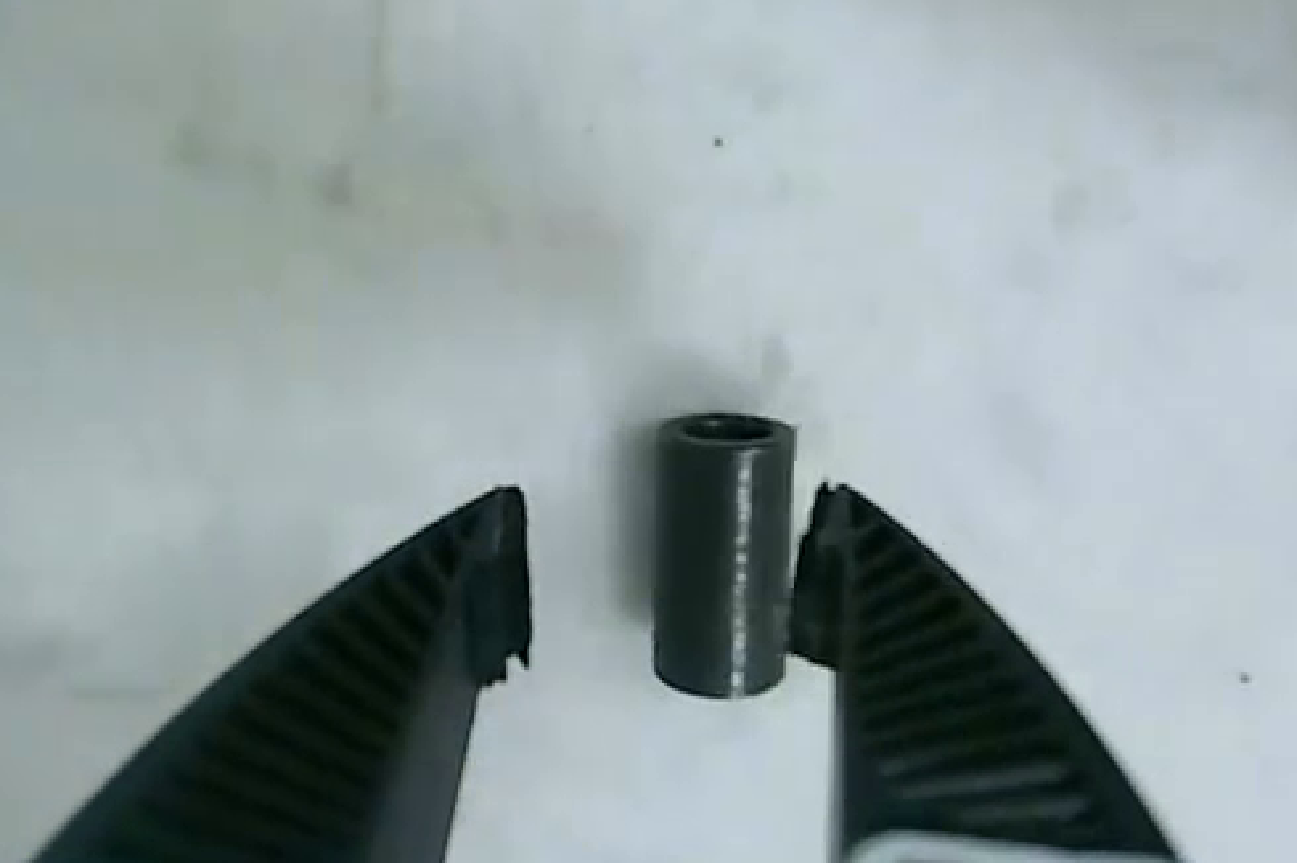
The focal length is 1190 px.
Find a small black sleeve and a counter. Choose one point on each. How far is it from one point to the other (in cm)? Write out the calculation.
Small black sleeve: at (723, 559), depth ≈ 15.0 cm
Counter: at (266, 141), depth ≈ 15.9 cm
Offset across the image ≈ 8.1 cm
Depth offset = 15.9 − 15.0 = 0.9 cm
Straight-line distance = √(offset across the image² + depth offset²) = √(8.1² + 0.9²) = 8.1 cm
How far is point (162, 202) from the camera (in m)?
0.160
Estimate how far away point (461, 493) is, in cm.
16.6
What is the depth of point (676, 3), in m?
0.157
